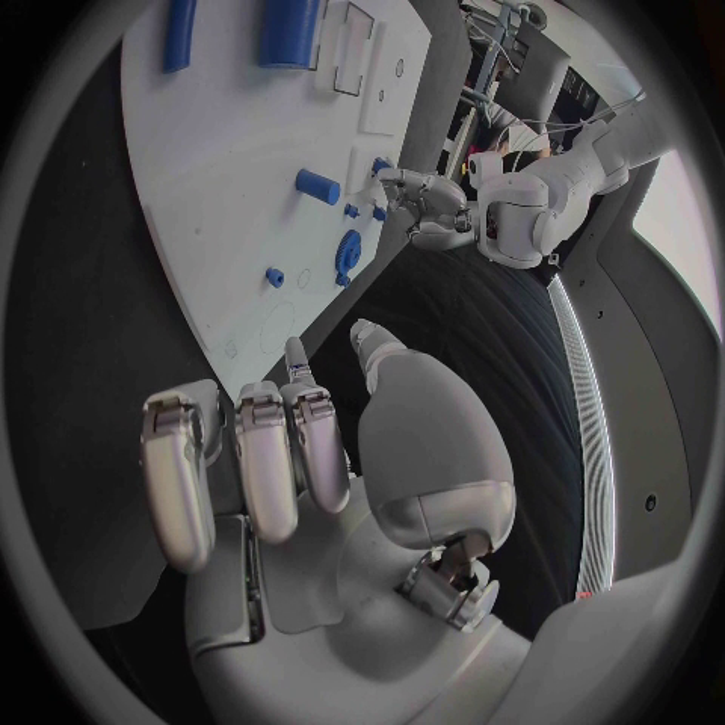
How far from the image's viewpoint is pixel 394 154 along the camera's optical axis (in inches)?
10.69

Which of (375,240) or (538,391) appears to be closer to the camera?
(375,240)

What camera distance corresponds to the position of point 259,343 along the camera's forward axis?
8.74 inches

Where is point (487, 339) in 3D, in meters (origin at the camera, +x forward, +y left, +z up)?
(1.157, -0.844, 0.124)

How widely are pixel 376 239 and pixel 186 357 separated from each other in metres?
0.392

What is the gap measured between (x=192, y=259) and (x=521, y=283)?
265.9cm

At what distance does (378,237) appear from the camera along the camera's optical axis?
0.412 meters

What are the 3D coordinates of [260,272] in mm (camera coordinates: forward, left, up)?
(159, 84, 63)

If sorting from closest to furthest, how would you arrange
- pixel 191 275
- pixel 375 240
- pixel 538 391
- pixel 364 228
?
pixel 191 275 < pixel 364 228 < pixel 375 240 < pixel 538 391

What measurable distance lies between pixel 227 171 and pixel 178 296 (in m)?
0.074

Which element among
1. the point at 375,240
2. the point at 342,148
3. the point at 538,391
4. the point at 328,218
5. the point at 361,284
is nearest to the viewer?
the point at 342,148

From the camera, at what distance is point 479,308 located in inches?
50.42

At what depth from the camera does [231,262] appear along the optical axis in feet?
0.411

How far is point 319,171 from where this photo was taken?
161 millimetres

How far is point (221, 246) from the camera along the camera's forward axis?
11.1 cm

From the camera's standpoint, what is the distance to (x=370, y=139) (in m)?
0.203

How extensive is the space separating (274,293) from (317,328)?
0.168 metres

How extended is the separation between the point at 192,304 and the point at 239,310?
4.7 centimetres

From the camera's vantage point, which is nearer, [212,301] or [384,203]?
[212,301]

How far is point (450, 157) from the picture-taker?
127.3 centimetres

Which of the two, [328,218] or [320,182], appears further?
[328,218]

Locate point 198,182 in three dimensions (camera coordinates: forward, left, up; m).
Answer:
(0.076, 0.089, 0.081)

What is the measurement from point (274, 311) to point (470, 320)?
129.1 cm
